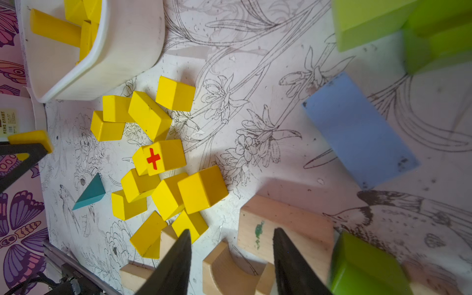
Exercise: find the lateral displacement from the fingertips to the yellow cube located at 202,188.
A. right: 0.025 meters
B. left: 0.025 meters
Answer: B
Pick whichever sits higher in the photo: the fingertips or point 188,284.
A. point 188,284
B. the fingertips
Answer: B
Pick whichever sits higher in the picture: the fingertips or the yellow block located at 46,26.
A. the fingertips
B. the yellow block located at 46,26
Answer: B
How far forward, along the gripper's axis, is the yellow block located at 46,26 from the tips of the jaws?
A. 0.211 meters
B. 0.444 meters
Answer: A
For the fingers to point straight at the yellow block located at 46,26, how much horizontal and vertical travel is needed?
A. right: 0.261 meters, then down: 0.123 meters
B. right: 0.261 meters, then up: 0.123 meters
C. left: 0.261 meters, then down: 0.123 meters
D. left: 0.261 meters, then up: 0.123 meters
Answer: D
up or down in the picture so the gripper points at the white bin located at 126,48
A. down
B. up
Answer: B
